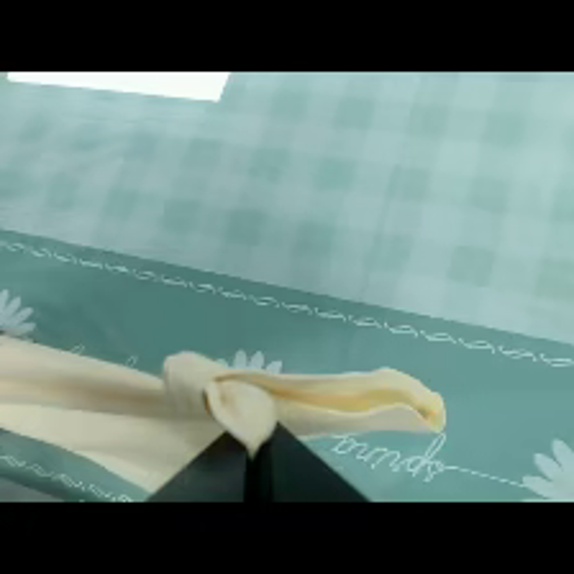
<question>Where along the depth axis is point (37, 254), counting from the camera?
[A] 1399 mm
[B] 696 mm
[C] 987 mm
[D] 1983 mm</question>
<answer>B</answer>
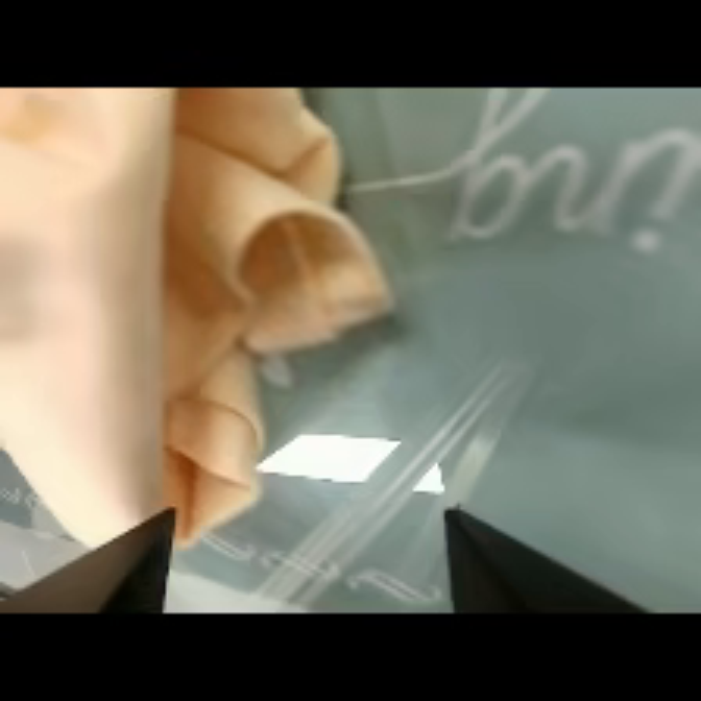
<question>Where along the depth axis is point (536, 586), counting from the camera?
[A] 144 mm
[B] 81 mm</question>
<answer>A</answer>
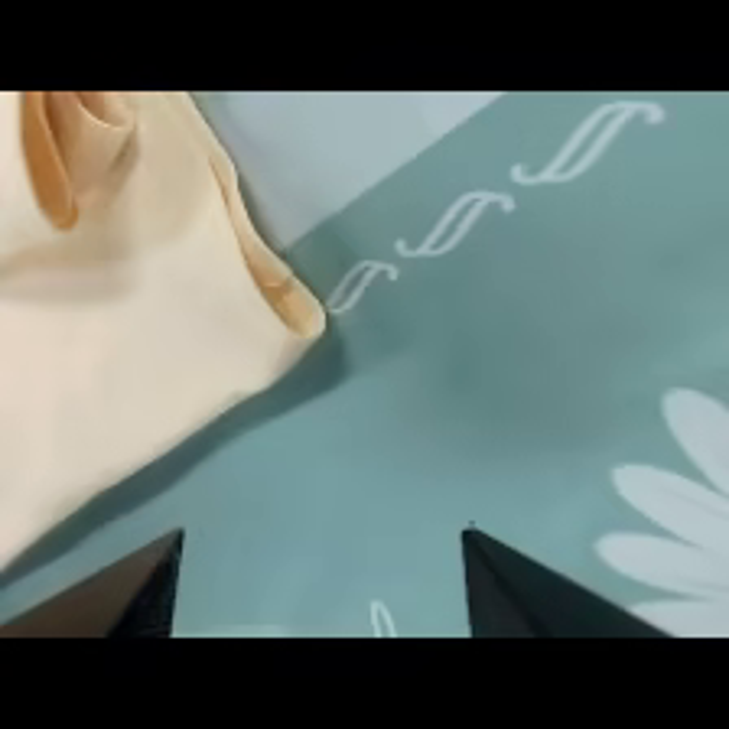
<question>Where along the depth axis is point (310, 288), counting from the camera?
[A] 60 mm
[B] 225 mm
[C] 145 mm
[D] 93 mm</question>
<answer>B</answer>
